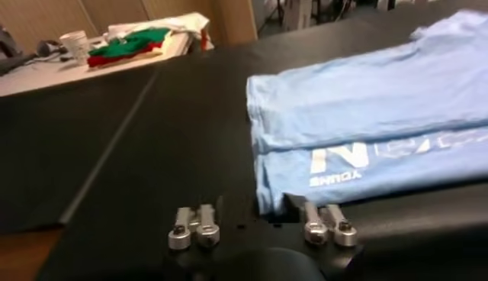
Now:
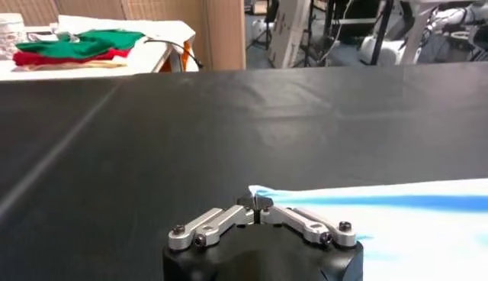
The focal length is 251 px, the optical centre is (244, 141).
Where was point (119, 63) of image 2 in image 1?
[157, 53]
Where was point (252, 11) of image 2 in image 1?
out of view
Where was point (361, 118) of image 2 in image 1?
[328, 58]
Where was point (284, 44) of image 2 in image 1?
[296, 17]
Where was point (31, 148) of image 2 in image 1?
[120, 108]
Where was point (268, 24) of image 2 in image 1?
[279, 1]
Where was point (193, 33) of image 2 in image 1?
[207, 20]
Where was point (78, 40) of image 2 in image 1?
[125, 42]
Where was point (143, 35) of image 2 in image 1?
[169, 29]
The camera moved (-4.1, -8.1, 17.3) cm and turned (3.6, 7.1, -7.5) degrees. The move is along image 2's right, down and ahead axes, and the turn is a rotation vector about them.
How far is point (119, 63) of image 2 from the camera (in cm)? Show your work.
In image 1: (157, 53)
Lens distortion: small
Without the rotation = (157, 53) rotated by (-3.6, -7.1, 7.5) degrees = (135, 54)
Disparity in x = 135 - 119 = 16 px
Pixels from centre = 135 - 244 = -109 px
Depth = (focal length * move right - pixels from centre * move ahead) / disparity = (251 * (-4.1) - (-109) * 17.3) / 16 = (-1029.1 - (-1885.7)) / 16 = 856.6 / 16 = 53.5 cm
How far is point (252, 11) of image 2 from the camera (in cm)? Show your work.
In image 1: out of view, so can't triangulate
Estimated depth ~ 517.2 cm
